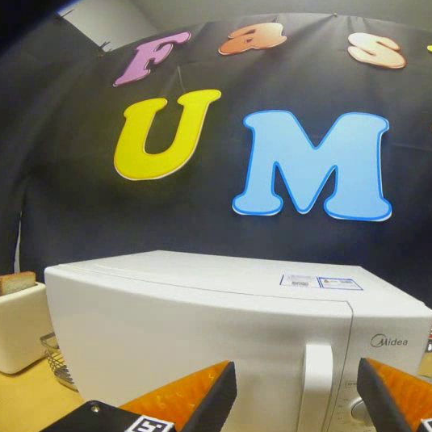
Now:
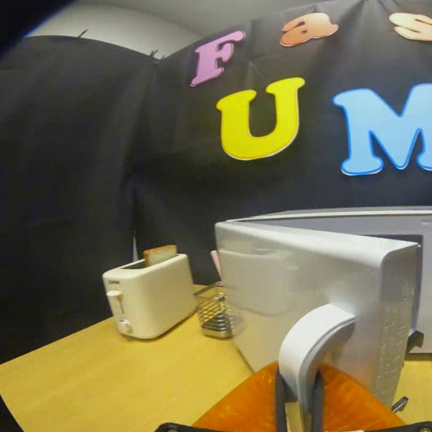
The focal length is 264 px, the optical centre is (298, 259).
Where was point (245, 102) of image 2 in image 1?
[151, 112]
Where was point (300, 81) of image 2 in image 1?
[216, 95]
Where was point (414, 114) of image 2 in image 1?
[333, 147]
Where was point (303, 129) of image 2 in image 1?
[200, 151]
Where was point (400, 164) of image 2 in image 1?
[303, 207]
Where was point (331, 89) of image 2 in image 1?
[248, 107]
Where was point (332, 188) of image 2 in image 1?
[219, 227]
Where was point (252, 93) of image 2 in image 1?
[163, 102]
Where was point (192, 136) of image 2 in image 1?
[91, 142]
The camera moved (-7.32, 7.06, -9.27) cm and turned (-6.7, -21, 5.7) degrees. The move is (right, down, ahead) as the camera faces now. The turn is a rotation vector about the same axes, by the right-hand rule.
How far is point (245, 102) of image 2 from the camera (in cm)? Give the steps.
Same point in image 1: (151, 112)
Lens distortion: too large to triangulate
Estimated depth: about 71.4 cm
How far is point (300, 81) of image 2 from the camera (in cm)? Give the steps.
Same point in image 1: (216, 95)
Lens distortion: too large to triangulate
Estimated depth: about 63.8 cm
